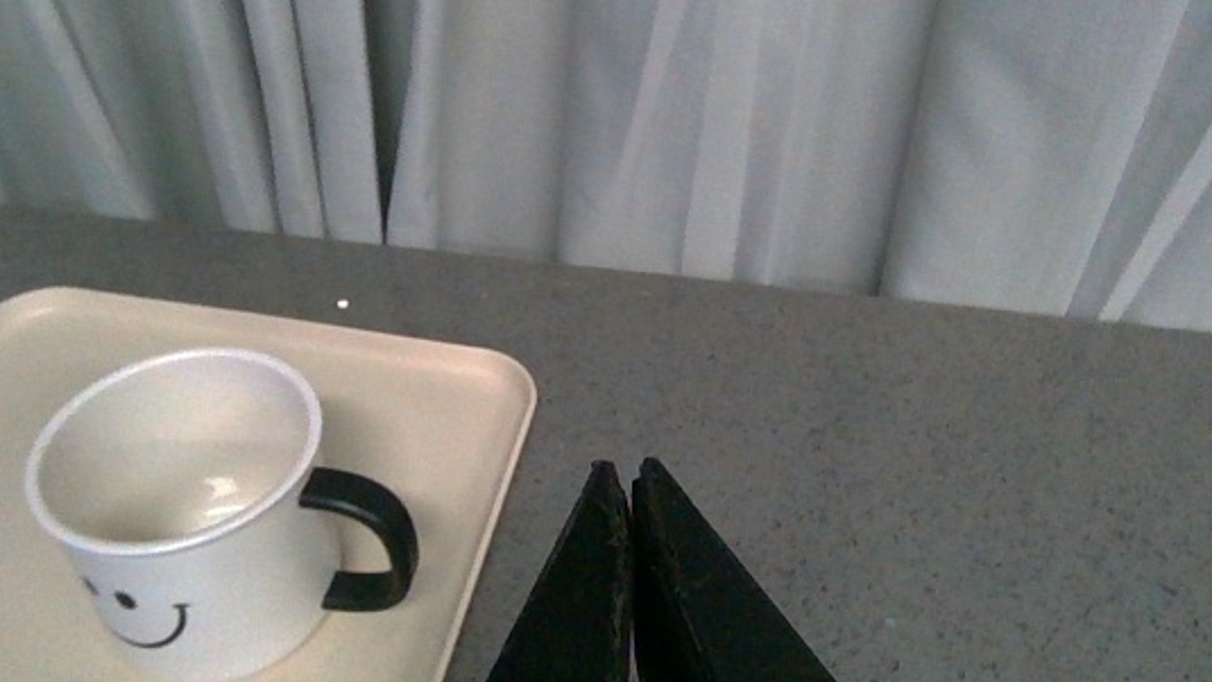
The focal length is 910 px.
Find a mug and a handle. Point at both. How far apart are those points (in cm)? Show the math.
Mug: at (205, 603), depth ~ 28.2 cm
Handle: at (352, 495), depth ~ 29.3 cm
Gap in the image plane ~ 5.5 cm
Depth gap = 29.3 - 28.2 = 1.1 cm
Distance = sqrt(gap in the image plane**2 + depth gap**2) = sqrt(5.5**2 + 1.1**2) = 5.6 cm
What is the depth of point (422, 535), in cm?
37.6
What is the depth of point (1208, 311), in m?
0.474
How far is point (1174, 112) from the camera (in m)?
0.403
